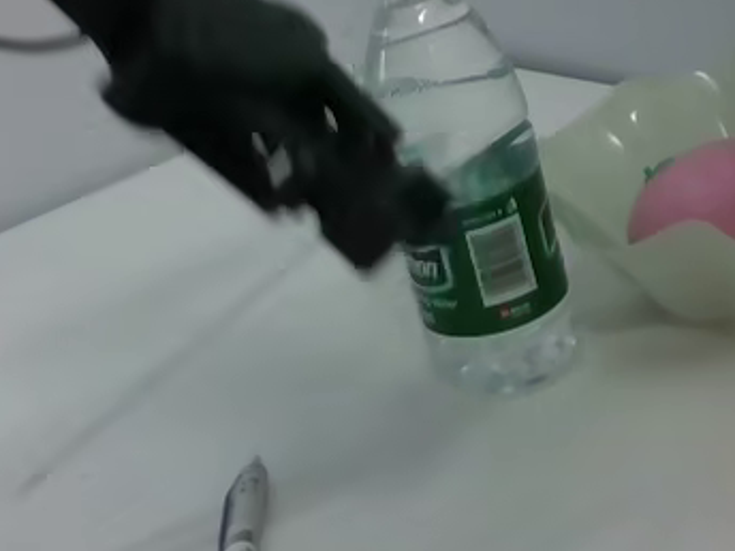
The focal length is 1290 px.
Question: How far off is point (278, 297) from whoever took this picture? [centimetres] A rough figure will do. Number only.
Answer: 65

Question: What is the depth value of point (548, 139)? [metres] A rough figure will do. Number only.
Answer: 0.58

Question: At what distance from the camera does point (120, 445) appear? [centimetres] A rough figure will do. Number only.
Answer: 56

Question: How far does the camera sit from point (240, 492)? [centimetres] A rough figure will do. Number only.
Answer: 47

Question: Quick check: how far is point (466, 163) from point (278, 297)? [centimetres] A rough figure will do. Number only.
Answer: 22

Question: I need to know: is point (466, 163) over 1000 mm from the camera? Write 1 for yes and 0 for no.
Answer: 0

